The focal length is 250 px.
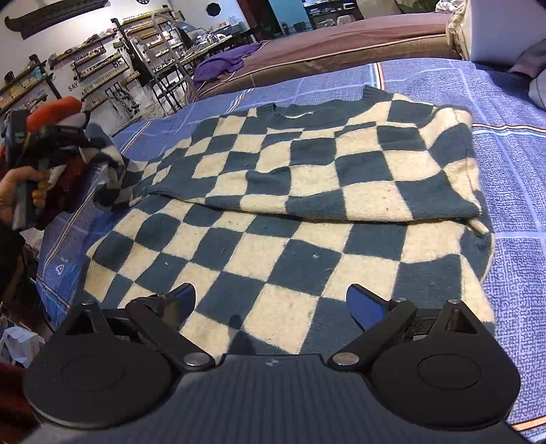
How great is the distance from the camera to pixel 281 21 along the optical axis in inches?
144.61

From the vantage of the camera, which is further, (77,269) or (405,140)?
(77,269)

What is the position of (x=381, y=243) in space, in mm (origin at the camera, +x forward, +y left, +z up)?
(190, -84, -14)

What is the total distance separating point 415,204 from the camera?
7.48 inches

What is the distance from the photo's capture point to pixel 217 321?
0.644ft

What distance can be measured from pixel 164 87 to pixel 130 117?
82.0 centimetres

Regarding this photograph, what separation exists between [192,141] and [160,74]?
395.3cm

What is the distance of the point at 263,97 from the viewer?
486 millimetres

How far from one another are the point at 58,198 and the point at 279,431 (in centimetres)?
64.7

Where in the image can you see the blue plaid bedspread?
[512,164]

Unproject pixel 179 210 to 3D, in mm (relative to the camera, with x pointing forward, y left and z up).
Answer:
(318, 126, 20)

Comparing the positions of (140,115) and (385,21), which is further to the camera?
(140,115)

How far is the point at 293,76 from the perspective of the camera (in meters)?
0.827

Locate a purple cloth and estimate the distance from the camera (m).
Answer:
(232, 61), 0.935 m

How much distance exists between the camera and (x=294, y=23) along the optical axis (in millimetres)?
3643

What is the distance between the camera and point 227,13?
347.4cm

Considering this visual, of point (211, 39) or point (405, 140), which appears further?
point (211, 39)

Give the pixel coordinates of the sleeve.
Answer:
(113, 178)

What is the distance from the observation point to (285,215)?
0.251m

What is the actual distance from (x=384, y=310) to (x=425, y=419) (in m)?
0.060
